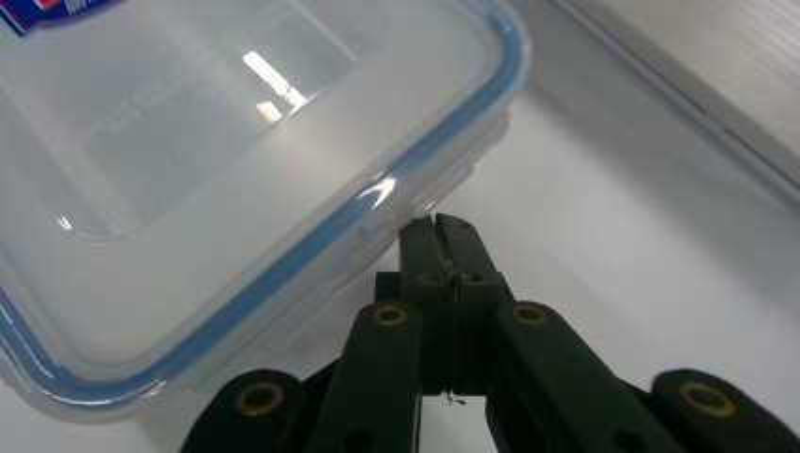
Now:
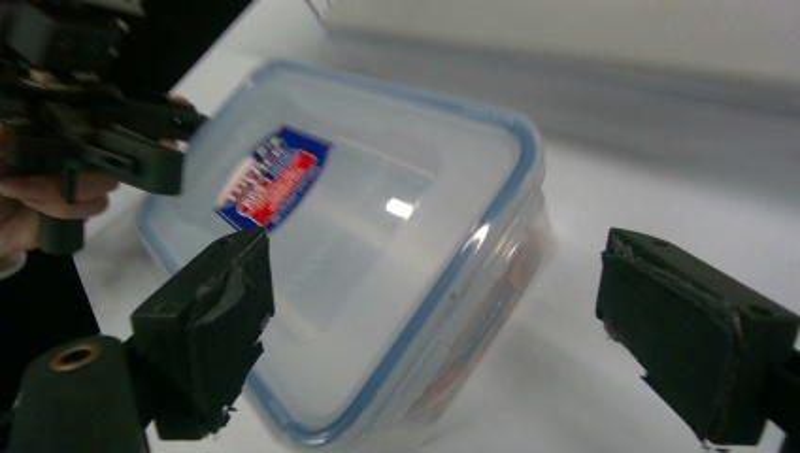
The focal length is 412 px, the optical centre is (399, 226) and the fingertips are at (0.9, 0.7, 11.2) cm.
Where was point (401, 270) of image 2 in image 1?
[286, 175]
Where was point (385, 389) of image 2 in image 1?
[229, 339]
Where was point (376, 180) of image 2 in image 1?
[264, 22]
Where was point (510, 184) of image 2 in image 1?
[477, 100]
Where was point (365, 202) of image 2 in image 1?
[242, 49]
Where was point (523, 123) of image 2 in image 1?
[513, 23]
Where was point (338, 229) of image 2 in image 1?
[191, 71]
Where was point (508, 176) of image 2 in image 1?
[476, 88]
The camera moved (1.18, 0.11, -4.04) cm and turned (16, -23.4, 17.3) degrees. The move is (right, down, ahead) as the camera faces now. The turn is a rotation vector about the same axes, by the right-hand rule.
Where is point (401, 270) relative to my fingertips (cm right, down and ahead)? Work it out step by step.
In image 1: (286, 175)
Lens distortion: small
With the camera's turn undone = (286, 175) rotated by (-16, 23.4, -17.3) degrees = (463, 301)
Disparity in x = 463 - 401 = 62 px
Pixels from centre = 463 - 399 = 64 px
Depth = (focal length * move right - pixels from centre * move ahead) / disparity = (412 * 1.18 - 64 * (-4.04)) / 62 = (486.16 - (-258.56)) / 62 = 744.72 / 62 = 12.0 cm
Right of the camera = (x - centre x) * depth / focal length = (401 - 399) * 12.0 / 412 = 0.1 cm
Down from the camera = (y - centre y) * depth / focal length = (270 - 226) * 12.0 / 412 = 1.3 cm
Offset = (right, down, depth) - fingertips = (0.1, 1.3, 12.0) - (0.9, 0.7, 11.2) = (-0.8, 0.6, 0.8) cm
Is that point where the fingertips would close? maybe
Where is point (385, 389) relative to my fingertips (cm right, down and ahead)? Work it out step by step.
In image 1: (229, 339)
Lens distortion: small
With the camera's turn undone = (229, 339) rotated by (-16, 23.4, -17.3) degrees = (456, 489)
Disparity in y = 489 - 389 = 100 px
Pixels from centre = 489 - 226 = 263 px
Depth = (focal length * move down - pixels from centre * move ahead) / disparity = (412 * 0.11 - 263 * (-4.04)) / 100 = (45.32 - (-1062.52)) / 100 = 1107.84 / 100 = 11.1 cm
Right of the camera = (x - centre x) * depth / focal length = (385 - 399) * 11.1 / 412 = -0.4 cm
Down from the camera = (y - centre y) * depth / focal length = (389 - 226) * 11.1 / 412 = 4.4 cm
Offset = (right, down, depth) - fingertips = (-0.4, 4.4, 11.1) - (0.9, 0.7, 11.2) = (-1.3, 3.7, -0.1) cm
Is that point where the fingertips would close? no
